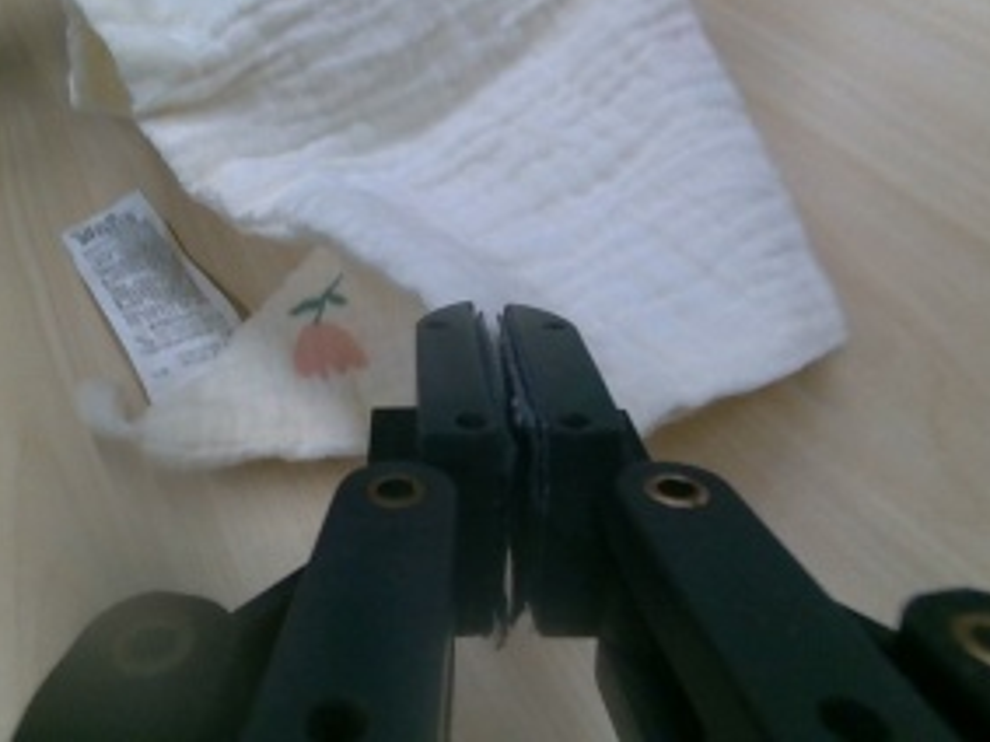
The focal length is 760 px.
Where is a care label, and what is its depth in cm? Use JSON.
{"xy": [148, 292], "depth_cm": 21.5}
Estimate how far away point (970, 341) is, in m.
0.160
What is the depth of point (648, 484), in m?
0.069
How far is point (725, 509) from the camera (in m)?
0.065
